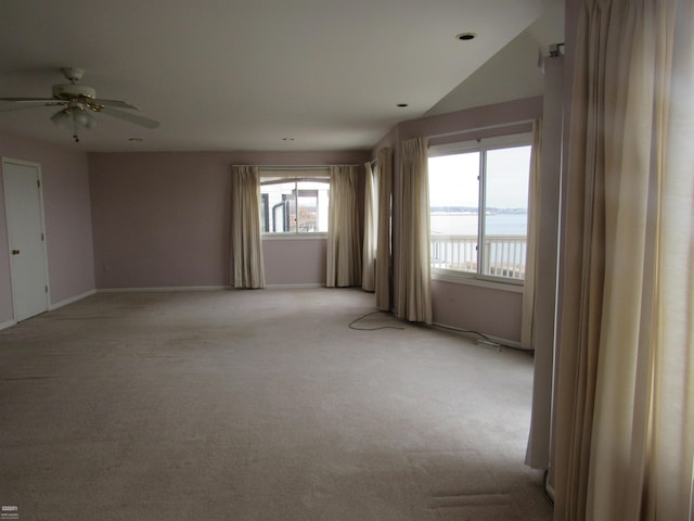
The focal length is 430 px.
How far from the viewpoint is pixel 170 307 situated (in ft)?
20.6

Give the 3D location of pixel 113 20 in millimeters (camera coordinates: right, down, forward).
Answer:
(-1309, -1345, 2410)

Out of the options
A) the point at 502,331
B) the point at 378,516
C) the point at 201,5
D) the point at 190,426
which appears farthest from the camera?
the point at 502,331

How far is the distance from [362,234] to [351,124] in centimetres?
277

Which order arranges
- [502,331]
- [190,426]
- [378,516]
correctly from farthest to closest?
[502,331] → [190,426] → [378,516]

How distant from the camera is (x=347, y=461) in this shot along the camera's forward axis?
2.33 m

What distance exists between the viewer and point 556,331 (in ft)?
6.70

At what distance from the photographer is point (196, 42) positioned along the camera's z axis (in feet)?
9.00

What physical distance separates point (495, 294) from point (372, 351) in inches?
56.3

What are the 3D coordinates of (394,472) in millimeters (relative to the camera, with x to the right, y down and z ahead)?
(244, 1097, 2227)

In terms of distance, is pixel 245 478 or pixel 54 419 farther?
pixel 54 419

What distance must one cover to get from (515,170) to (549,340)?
273cm

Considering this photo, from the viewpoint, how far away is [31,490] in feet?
6.94

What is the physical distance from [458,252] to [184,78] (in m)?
3.55

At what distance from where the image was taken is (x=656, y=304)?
4.31ft

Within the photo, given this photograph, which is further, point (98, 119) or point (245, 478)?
point (98, 119)

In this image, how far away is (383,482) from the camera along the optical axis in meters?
2.15

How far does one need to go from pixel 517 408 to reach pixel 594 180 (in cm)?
198

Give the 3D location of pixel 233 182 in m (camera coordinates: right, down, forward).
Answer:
(-1.99, -1.36, 7.54)

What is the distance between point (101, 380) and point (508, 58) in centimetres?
412

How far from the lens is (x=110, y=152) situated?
24.2ft

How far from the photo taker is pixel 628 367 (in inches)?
53.0

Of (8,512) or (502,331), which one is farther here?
(502,331)
